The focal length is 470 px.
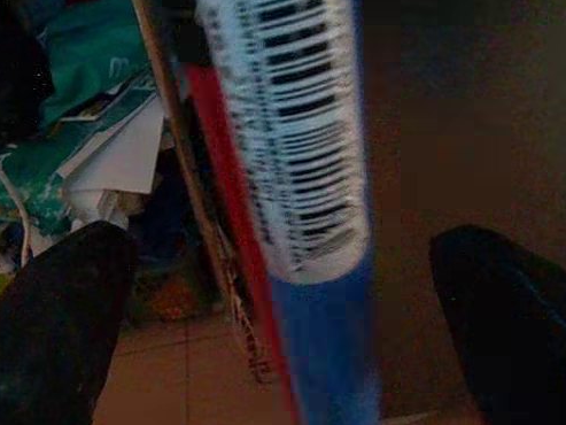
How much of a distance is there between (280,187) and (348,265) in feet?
0.069

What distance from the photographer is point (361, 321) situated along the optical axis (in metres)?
0.095

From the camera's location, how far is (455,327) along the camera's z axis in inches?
3.60

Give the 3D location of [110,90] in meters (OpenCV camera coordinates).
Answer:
(-0.213, -0.151, 0.563)

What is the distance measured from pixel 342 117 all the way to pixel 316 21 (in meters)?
0.014

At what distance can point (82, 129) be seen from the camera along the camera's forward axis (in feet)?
1.735

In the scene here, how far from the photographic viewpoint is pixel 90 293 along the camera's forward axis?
73mm

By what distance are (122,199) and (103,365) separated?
1.639 feet

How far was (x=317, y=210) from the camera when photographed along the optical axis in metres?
0.075

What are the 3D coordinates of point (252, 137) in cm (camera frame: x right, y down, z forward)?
(-0.5, -1.1, 6.9)

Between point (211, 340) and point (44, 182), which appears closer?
point (44, 182)

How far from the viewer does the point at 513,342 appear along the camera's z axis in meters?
0.073

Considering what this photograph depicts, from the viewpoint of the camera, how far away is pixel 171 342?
0.860 metres

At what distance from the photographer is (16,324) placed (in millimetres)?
61

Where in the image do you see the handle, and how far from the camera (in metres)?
[305, 180], 0.072 metres

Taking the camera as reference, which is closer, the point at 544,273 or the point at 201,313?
the point at 544,273

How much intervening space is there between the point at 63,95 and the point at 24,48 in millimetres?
71

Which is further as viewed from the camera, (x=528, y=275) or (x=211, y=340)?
(x=211, y=340)
